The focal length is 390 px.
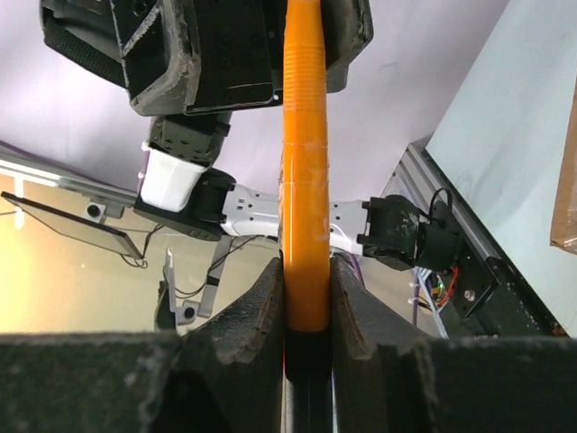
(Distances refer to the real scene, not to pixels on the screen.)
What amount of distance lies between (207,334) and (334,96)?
71.7cm

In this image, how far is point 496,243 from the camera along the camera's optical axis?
1.594ft

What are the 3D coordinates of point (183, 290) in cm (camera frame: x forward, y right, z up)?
(91.2, -24.1, -17.0)

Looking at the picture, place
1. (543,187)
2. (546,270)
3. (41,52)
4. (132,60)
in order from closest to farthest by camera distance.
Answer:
(132,60), (546,270), (543,187), (41,52)

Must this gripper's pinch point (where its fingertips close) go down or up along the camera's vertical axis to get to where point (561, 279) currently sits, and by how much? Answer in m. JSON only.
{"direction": "down", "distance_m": 0.045}

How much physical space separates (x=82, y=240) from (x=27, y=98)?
311 mm

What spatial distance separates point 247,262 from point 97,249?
40.1 centimetres

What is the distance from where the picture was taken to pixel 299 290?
0.114m

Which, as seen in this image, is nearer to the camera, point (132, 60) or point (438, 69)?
point (132, 60)

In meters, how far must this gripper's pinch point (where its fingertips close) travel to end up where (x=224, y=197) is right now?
0.319

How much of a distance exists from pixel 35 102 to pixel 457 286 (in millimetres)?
788

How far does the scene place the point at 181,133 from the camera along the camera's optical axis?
30.3cm

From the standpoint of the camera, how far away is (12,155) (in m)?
0.786

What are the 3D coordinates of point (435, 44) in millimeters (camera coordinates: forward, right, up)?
(684, 266, 311)

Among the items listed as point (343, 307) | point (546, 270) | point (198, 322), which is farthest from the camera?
point (198, 322)

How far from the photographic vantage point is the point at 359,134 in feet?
2.570

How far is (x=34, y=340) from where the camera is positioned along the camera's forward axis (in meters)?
0.037

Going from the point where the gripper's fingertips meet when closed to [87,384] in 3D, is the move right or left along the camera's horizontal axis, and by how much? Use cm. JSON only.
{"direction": "left", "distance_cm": 2.5}

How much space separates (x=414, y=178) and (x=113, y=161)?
0.601m

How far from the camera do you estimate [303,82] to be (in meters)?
0.117

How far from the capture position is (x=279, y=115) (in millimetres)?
756

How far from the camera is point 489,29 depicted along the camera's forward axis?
2.183ft

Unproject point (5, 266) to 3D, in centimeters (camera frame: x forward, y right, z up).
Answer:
(104.5, -73.6, -13.1)

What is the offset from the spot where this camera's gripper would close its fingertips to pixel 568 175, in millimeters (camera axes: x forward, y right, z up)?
(54, 146, 41)

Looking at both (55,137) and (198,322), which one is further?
(198,322)

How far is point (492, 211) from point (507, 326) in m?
0.153

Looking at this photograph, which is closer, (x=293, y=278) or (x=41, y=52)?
(x=293, y=278)
